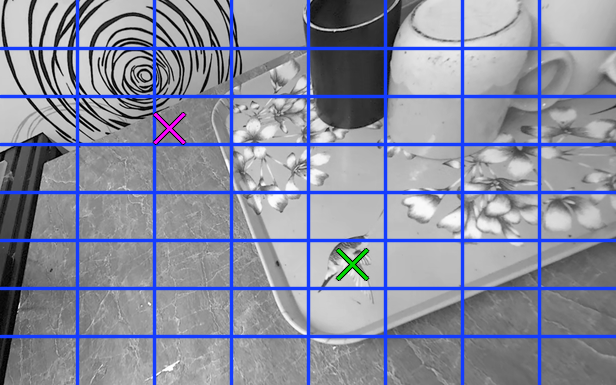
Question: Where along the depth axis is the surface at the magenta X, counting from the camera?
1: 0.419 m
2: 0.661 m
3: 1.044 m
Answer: 1

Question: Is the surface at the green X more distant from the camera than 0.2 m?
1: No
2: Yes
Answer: 2

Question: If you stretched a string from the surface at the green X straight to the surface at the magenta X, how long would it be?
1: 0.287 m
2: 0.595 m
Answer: 1

